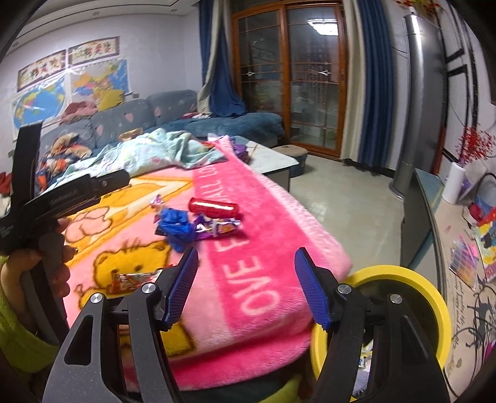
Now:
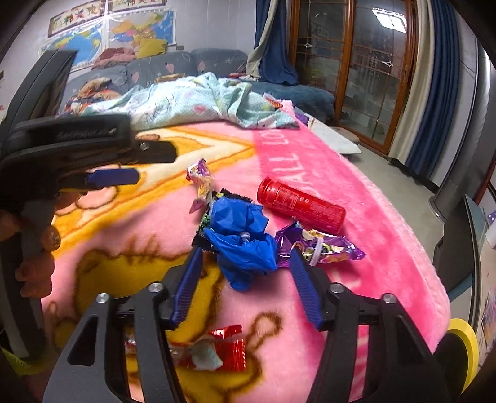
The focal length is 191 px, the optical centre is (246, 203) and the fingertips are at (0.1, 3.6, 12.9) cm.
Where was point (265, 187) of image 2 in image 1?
[191, 202]
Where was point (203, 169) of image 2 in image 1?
[159, 200]
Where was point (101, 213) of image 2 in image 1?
[104, 234]
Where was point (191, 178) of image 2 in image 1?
[153, 206]
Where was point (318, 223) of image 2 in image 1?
[221, 215]
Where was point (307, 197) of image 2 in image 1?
[213, 202]
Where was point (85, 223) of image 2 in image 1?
[94, 241]
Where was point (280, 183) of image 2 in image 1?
[199, 198]
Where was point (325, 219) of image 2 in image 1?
[225, 212]
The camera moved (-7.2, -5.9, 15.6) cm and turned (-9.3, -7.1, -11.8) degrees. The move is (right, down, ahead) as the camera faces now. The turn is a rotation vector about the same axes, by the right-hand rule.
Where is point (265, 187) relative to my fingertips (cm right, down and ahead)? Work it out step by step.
In image 1: (191, 202)
Lens distortion: too large to triangulate
Depth by eye ≈ 19.9 cm
Right of the camera = (x − centre x) × depth ÷ focal length = (265 − 246) × 19.9 ÷ 191 = 2.0 cm
Down from the camera = (y − centre y) × depth ÷ focal length = (187 − 203) × 19.9 ÷ 191 = -1.7 cm
From the fingertips = (right, down, depth) − fingertips = (2.0, -1.7, 19.9) − (0.1, 3.6, 12.9) = (1.9, -5.3, 7.0) cm
Between the fingers? no
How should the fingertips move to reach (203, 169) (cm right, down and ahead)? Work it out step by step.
In image 1: (159, 200)
Lens distortion: too large to triangulate
Depth by eye ≈ 22.8 cm
Right of the camera ≈ -5.3 cm
Down from the camera ≈ -4.2 cm
From the fingertips = (right, down, depth) − fingertips = (-5.3, -4.2, 22.8) − (0.1, 3.6, 12.9) = (-5.4, -7.8, 9.9) cm
Between the fingers? no
